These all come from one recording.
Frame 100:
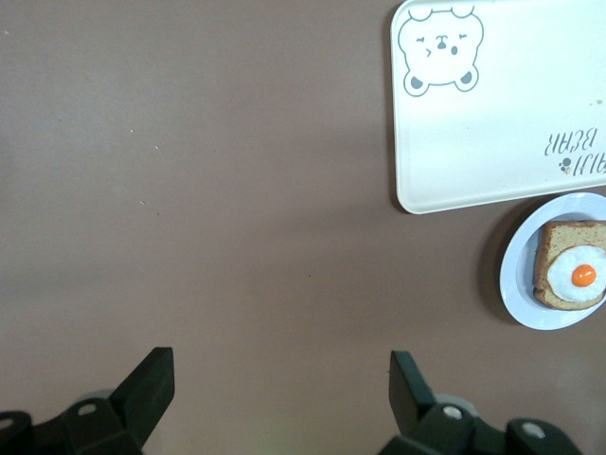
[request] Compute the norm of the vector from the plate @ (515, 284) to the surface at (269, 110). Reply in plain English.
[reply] The distance is about 17.4in.
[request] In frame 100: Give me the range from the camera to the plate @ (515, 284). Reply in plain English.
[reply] Roughly 21.8in from the viewpoint.
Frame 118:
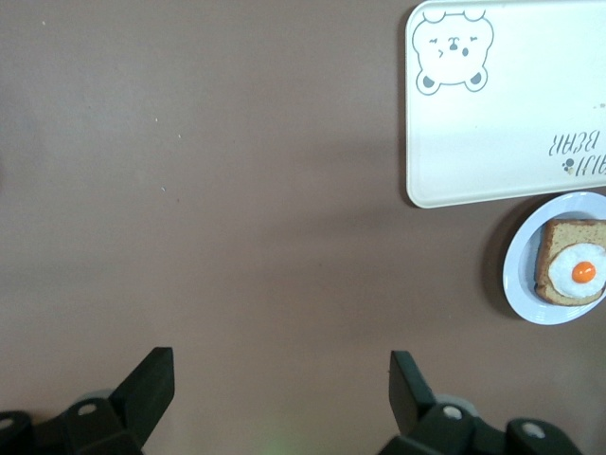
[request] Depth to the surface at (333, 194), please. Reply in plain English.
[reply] The surface at (333, 194) sits about 20.2in away.
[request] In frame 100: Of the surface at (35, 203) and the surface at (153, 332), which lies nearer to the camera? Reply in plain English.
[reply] The surface at (35, 203), by the look of it.
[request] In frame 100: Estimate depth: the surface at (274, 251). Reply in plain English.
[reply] 19.6in or so.
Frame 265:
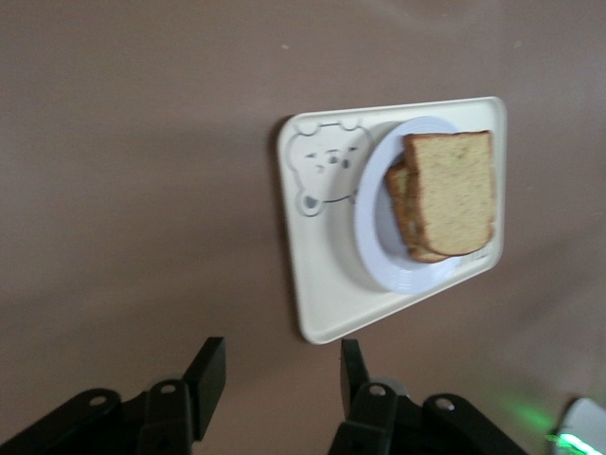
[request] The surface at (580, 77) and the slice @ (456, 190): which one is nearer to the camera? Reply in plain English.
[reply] Should be the slice @ (456, 190).
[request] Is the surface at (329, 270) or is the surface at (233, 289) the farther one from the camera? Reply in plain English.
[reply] the surface at (329, 270)
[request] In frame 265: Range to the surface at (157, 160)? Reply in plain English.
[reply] Its depth is about 12.7in.
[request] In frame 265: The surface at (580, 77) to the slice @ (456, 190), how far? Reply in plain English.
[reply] I'd say 17.6in.
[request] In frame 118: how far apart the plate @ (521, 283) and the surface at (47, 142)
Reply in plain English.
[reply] Just about 27.4in.
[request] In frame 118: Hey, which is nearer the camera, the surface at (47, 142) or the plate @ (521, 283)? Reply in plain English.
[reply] The surface at (47, 142) is closer.
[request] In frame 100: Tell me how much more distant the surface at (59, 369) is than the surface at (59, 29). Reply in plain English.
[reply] Around 3.9in deeper.
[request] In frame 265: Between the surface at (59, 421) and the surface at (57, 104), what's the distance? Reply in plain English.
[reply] Just about 10.5in.
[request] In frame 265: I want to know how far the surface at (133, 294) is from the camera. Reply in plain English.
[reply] I'd estimate 13.0in.
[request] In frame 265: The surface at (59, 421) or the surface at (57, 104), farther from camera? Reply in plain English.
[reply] That's the surface at (57, 104).
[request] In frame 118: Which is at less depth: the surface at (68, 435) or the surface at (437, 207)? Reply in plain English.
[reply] The surface at (68, 435) is closest.
